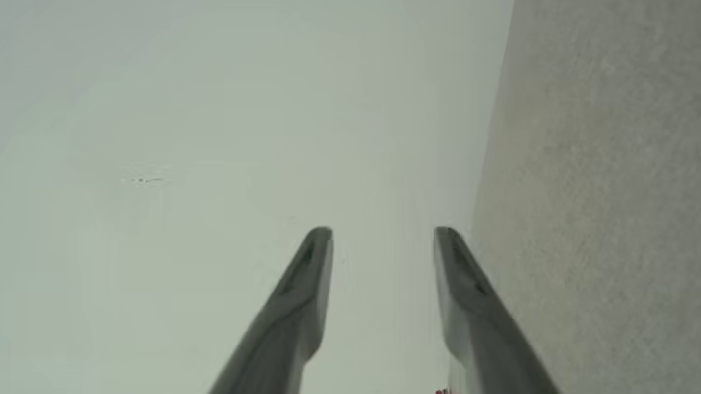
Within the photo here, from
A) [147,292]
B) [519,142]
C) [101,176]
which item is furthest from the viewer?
[147,292]

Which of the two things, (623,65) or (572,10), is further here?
(572,10)

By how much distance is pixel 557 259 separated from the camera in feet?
0.769

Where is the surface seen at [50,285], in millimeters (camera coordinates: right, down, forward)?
(-605, 179, 826)

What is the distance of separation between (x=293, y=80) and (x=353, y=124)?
107 mm

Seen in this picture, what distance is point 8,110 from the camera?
0.626 metres

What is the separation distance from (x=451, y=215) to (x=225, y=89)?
0.419 m

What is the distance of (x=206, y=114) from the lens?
623 millimetres

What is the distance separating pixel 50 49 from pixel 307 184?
40.2cm

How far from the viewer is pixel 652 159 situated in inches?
6.03

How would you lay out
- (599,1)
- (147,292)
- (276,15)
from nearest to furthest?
1. (599,1)
2. (276,15)
3. (147,292)

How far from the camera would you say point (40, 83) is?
603mm

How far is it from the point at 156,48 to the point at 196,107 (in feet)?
0.301

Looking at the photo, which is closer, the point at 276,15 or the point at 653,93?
the point at 653,93

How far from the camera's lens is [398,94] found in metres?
0.588

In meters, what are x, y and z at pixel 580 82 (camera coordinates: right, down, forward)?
(0.122, -0.062, 0.207)

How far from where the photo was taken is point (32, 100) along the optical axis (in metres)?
0.617

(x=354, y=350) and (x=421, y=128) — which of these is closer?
(x=421, y=128)

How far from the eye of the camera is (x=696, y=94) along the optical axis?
5.18 inches

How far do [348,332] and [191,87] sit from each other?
598 mm

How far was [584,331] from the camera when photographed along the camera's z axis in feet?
0.670

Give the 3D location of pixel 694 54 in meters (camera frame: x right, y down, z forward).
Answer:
(0.121, -0.051, 0.131)

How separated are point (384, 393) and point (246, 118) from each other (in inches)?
31.72
